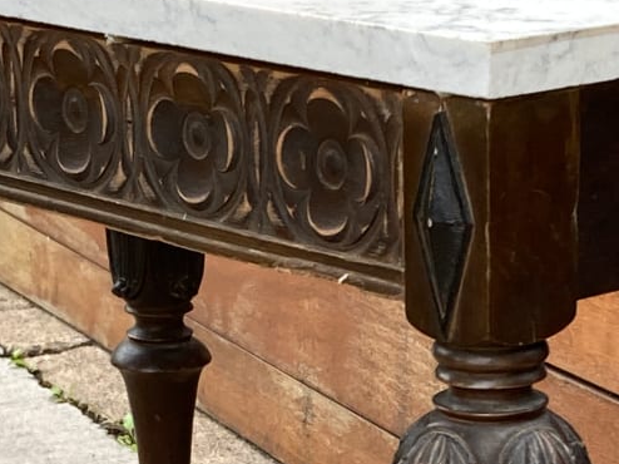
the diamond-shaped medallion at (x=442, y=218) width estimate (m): 0.03
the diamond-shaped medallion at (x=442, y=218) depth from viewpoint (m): 1.82
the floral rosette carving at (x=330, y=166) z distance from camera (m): 1.87
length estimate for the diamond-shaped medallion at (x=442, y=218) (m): 0.12
